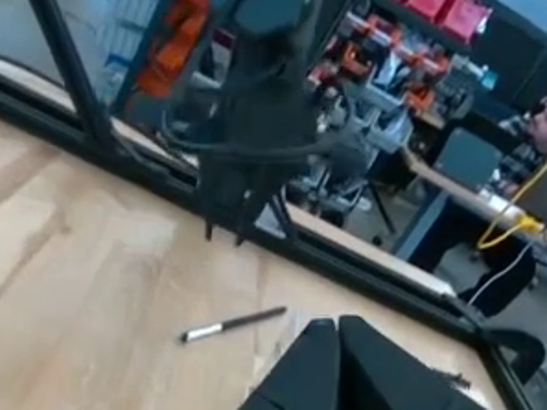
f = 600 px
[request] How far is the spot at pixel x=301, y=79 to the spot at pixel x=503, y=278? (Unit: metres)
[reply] 2.401
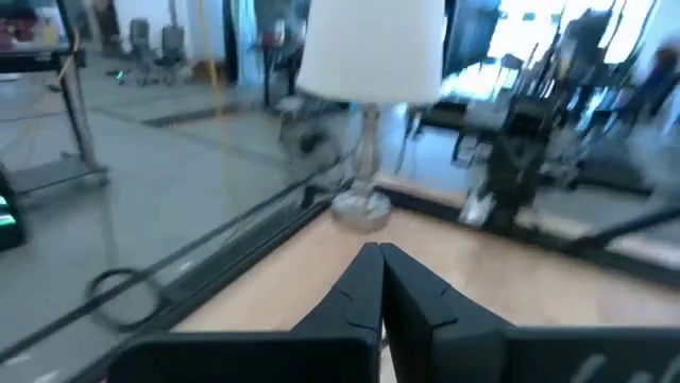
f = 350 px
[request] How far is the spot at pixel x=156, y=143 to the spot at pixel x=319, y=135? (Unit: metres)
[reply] 1.801
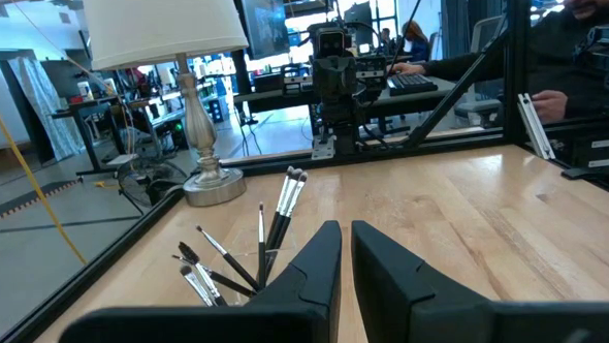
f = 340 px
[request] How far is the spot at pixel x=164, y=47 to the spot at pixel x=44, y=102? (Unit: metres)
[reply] 4.747
